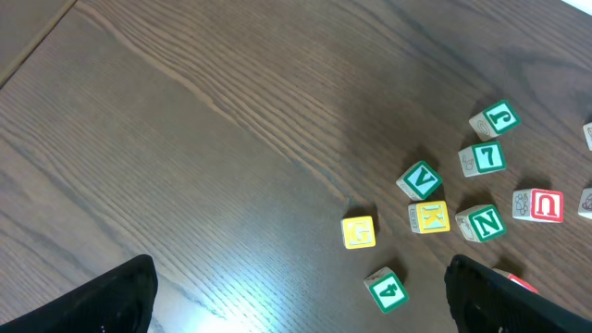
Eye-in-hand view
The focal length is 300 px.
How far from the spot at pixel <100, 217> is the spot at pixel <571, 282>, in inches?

20.8

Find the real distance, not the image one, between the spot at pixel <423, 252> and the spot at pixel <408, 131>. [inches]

5.3

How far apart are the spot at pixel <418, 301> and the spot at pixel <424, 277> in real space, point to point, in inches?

1.0

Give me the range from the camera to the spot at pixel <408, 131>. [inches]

13.7

